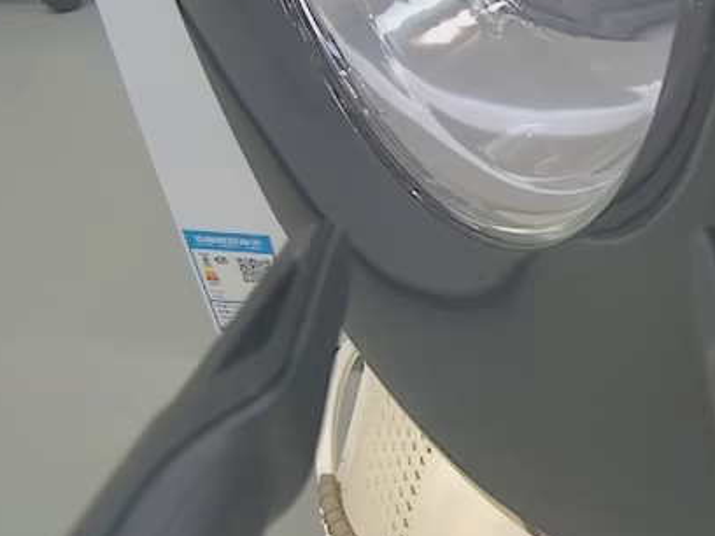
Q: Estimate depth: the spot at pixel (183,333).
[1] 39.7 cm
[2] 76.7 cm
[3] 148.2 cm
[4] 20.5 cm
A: [2]
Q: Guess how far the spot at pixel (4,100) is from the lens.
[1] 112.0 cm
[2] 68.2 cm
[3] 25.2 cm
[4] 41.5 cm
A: [1]
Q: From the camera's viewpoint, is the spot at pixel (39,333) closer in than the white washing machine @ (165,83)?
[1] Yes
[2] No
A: [2]
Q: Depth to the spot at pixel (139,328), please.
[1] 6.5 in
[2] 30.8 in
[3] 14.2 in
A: [2]
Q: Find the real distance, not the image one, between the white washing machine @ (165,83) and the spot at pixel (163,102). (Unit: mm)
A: 15 mm
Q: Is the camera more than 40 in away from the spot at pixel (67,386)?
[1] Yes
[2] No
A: [2]
